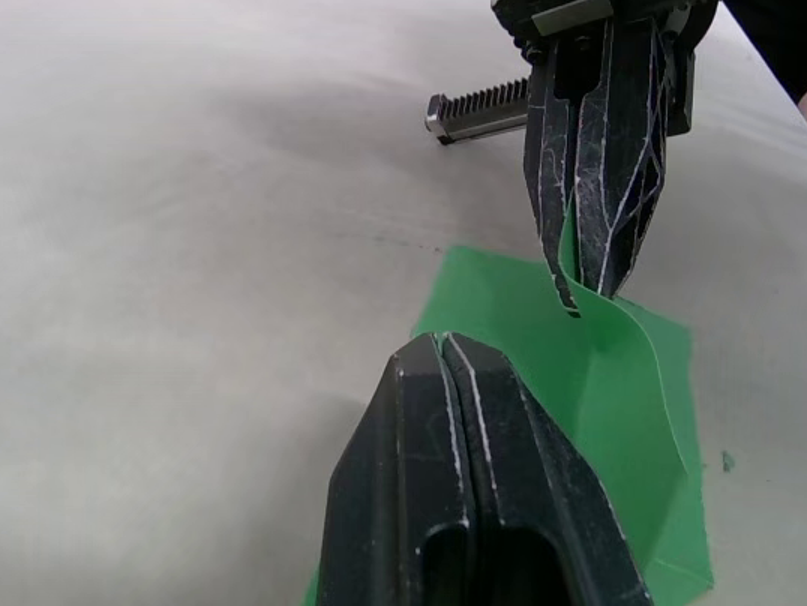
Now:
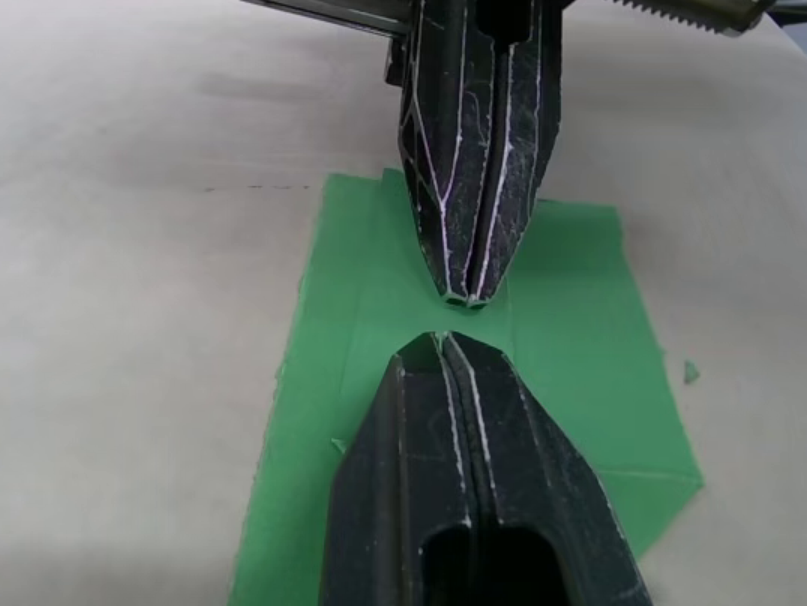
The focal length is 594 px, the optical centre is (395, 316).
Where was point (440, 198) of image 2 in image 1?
moved
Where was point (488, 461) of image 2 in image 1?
on the gripper
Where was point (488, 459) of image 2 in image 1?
on the gripper
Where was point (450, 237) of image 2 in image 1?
moved
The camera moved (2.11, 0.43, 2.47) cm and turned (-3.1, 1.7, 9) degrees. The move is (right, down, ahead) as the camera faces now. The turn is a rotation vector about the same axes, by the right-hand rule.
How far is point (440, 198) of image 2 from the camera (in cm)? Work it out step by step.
Match in image 1: it moved, so can't triangulate
Estimated depth ≈ 10.7 cm
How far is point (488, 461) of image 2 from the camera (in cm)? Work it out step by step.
Match in image 1: it moves with the camera, so can't triangulate
Estimated depth ≈ 6.3 cm
